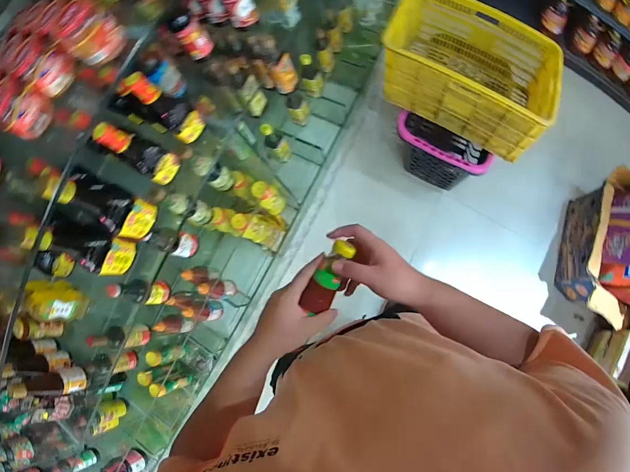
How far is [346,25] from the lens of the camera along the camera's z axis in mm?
1268

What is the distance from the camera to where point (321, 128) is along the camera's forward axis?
161.4 cm

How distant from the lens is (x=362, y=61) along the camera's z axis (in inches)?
55.15

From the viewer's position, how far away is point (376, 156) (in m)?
1.718

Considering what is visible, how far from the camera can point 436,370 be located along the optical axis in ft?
0.949

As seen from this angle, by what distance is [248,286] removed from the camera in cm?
131.5

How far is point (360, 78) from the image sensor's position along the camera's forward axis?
1.466 m

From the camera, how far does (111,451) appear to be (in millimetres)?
1468

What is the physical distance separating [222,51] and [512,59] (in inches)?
41.80

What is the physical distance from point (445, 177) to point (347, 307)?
77.2 centimetres

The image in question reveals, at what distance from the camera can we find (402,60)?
89.5cm

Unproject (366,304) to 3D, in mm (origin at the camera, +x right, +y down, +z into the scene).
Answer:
(254, 324, 1608)

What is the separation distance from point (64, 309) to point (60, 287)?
6.9cm

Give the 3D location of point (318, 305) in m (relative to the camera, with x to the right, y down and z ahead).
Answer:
(0.007, 0.100, 0.489)

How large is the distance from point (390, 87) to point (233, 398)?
3.390ft

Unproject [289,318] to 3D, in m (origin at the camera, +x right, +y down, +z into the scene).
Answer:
(-0.035, 0.118, 0.480)
